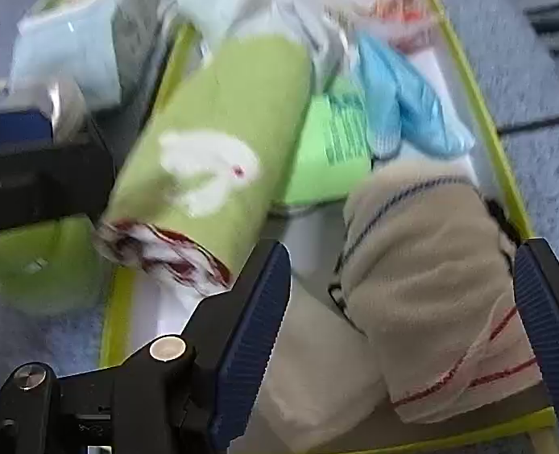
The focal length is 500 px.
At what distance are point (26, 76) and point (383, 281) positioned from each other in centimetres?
25.8

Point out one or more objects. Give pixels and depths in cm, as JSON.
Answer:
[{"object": "beige striped sock roll", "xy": [441, 271], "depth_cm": 12.5}]

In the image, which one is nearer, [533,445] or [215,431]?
[215,431]

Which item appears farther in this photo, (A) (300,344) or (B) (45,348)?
(B) (45,348)

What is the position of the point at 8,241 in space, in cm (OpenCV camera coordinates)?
(-11.0, 1.1, 18.0)

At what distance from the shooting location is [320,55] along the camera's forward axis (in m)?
0.217

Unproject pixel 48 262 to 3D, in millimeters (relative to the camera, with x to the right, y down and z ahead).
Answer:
(-98, 19, 194)

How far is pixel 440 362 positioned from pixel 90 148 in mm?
101

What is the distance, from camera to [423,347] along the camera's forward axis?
12.3 centimetres

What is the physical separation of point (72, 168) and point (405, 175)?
0.299 ft

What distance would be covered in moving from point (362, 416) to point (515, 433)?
55 mm

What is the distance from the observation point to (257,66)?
0.194 metres

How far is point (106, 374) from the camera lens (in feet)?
0.285

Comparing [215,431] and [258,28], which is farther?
[258,28]

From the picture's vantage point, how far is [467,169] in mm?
190

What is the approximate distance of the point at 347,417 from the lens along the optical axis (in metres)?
0.140

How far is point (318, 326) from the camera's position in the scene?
165 mm

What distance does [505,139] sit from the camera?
0.216 m
